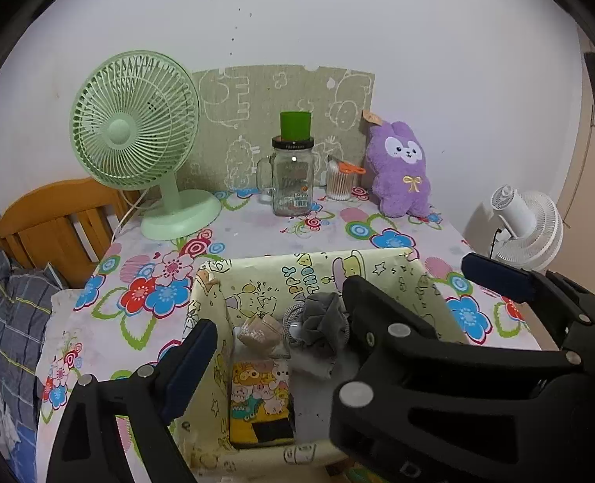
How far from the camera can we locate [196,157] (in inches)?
19.37

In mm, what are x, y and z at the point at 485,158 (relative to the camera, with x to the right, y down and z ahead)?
(579, -272, 543)

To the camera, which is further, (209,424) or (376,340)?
(209,424)

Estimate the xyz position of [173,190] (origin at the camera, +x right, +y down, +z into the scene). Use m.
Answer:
(-0.234, -0.098, 0.406)

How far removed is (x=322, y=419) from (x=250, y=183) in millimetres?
497

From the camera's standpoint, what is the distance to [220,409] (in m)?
0.138

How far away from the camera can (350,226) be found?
42.6 cm

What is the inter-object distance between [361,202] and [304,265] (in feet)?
1.121

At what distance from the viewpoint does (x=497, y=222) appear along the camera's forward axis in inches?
27.65

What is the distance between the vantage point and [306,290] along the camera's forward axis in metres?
0.217

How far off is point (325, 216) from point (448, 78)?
0.489m

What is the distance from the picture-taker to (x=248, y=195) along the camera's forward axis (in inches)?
20.49

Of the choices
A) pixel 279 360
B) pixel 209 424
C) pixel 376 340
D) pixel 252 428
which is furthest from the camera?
pixel 279 360

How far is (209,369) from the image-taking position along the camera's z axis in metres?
0.144

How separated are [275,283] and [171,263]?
22.2cm

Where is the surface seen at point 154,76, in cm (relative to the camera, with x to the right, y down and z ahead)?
(-17.9, -21.0, 20.7)

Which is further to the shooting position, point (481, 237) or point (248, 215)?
point (481, 237)

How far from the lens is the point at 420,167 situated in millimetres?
438

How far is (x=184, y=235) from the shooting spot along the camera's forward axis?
393mm

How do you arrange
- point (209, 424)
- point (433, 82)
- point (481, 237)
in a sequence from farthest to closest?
1. point (481, 237)
2. point (433, 82)
3. point (209, 424)

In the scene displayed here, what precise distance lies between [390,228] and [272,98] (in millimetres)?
357

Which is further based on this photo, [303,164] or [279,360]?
[303,164]

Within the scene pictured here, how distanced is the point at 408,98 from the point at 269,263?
0.522 m
